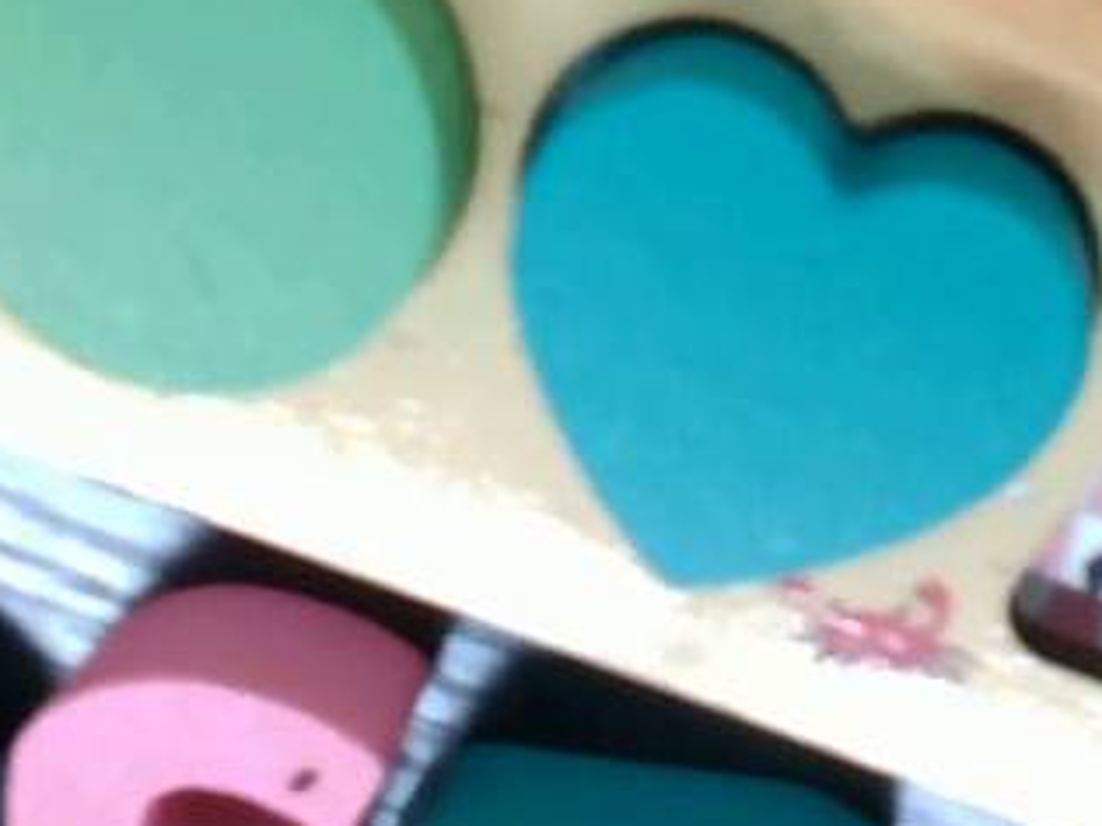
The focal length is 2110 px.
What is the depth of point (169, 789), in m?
0.171
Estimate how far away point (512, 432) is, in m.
0.131
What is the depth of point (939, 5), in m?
0.118
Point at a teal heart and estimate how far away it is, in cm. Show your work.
Position in the image: (809, 334)
Endpoints: (519, 306), (1093, 306)
Apparent size = 1093 − 519 = 574 px
Real size ≈ 3.2 cm
Distance = focal length × real size / apparent size = 2110 × 3.2 / 574 = 11.8 cm
